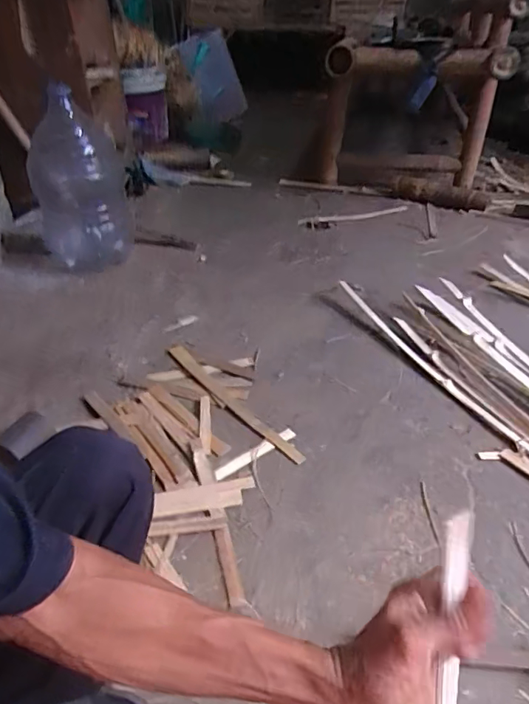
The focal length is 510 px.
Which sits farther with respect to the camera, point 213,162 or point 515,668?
point 213,162

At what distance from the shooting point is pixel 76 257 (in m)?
1.575

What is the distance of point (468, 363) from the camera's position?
109.0 cm

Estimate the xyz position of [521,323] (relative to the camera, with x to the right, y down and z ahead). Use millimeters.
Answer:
(632, -70, 1253)

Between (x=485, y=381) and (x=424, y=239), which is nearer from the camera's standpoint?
(x=485, y=381)

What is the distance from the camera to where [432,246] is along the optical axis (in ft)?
5.328

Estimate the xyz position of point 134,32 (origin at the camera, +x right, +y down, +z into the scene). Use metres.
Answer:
(-0.571, -1.400, 2.237)

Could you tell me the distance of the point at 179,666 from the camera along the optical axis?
1.033 ft

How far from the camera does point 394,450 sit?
88.6 cm

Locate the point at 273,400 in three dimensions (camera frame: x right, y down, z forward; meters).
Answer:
(0.018, 0.095, 1.005)

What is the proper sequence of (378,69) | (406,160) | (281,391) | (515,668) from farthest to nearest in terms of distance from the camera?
1. (406,160)
2. (378,69)
3. (281,391)
4. (515,668)

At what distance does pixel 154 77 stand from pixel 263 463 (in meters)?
1.974

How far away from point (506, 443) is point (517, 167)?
1.780 m

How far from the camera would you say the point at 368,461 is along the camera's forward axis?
864 mm

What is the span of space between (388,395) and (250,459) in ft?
1.027

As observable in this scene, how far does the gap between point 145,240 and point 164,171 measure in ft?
2.125

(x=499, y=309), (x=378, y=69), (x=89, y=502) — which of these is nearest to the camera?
(x=89, y=502)

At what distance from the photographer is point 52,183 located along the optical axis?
1449 millimetres

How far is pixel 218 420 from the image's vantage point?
945 millimetres

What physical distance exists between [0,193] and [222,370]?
41.23 inches

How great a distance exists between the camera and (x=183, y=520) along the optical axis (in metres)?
0.757

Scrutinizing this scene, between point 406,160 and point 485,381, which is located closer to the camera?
point 485,381

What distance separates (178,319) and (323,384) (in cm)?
40.1
